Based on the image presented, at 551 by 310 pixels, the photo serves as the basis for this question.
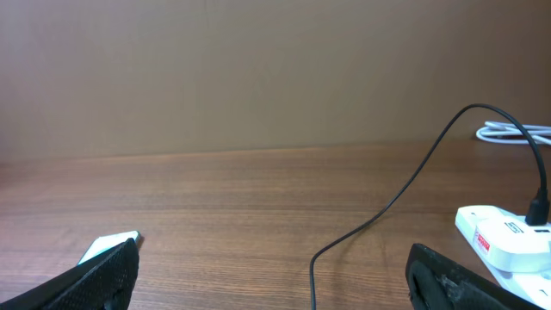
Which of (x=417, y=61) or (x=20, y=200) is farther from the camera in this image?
(x=20, y=200)

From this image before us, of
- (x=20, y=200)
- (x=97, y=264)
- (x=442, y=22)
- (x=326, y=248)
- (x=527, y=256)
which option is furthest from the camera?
(x=20, y=200)

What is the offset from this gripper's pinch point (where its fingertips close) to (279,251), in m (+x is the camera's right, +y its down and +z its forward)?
(0.008, 0.086, 0.254)

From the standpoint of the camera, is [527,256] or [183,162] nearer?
[527,256]

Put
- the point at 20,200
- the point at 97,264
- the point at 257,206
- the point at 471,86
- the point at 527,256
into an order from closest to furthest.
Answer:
the point at 97,264, the point at 527,256, the point at 257,206, the point at 471,86, the point at 20,200

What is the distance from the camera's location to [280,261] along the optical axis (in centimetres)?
33.4

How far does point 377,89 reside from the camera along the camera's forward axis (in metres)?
0.556

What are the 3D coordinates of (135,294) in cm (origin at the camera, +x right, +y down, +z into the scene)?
(-15.7, 16.0, 31.5)

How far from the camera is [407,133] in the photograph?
0.587 metres

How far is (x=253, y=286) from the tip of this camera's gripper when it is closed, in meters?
0.241

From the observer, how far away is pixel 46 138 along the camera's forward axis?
2.397 ft

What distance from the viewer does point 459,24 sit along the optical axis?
0.485 m

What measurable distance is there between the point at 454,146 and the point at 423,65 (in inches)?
6.65

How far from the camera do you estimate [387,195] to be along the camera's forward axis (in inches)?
16.72

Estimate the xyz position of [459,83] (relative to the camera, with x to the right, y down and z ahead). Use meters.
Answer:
(0.356, -0.134, 0.529)

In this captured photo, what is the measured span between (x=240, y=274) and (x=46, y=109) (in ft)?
2.262

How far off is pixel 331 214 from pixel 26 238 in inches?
19.05

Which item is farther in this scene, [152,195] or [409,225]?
[152,195]

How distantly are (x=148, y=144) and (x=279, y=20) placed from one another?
0.429m

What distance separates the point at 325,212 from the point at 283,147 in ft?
0.847

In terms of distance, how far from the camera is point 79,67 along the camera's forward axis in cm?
62.6

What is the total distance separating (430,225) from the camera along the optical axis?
0.357 m

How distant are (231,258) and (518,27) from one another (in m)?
0.600

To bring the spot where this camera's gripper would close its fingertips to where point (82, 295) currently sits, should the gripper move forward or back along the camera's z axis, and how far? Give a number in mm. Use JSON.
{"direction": "back", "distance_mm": 27}

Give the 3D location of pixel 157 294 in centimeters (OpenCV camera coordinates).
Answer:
(-13.1, 15.8, 31.3)

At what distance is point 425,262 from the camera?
83 millimetres

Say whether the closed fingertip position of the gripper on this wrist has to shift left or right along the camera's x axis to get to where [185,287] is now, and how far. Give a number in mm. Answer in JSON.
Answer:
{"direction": "left", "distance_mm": 100}
